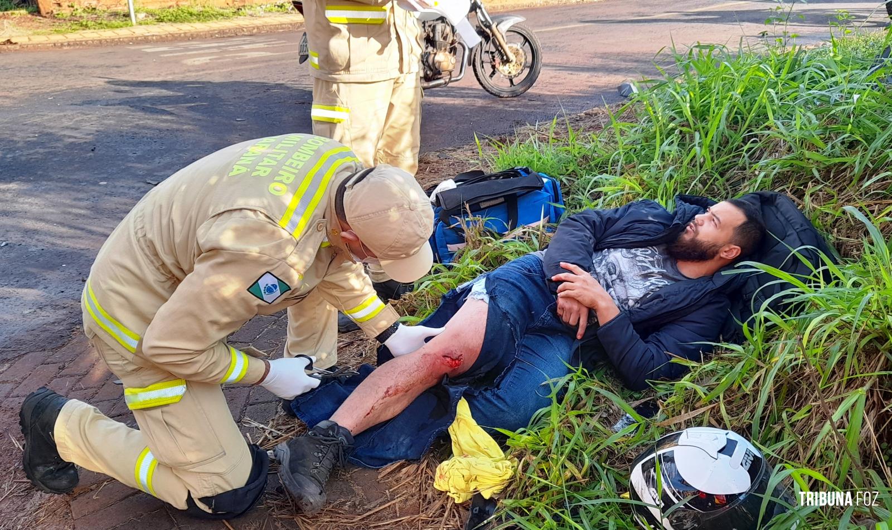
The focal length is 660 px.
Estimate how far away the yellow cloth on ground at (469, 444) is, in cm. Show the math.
Edges: (465, 399), (439, 490)
Real size ≈ 32.3 cm
Size in the image = sqrt((465 - 439)^2 + (490 - 399)^2) = 95 px
Distance = focal length * real size / size in the image = 660 * 32.3 / 95 = 224.4 cm
